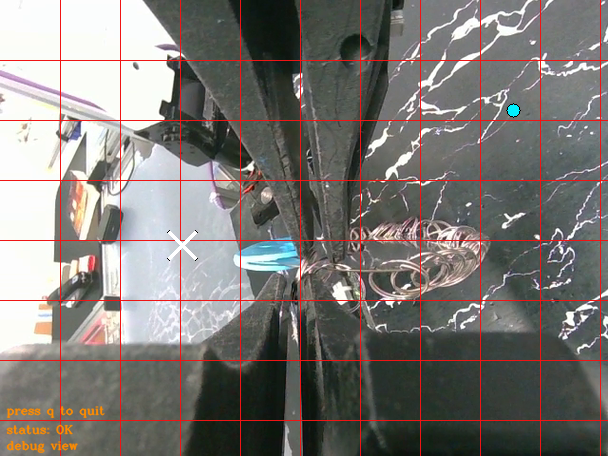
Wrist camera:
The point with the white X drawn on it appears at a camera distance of 57.5 centimeters.
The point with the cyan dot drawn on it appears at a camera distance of 25.8 centimeters.
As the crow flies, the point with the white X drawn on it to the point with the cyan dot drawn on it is 47.2 centimeters.
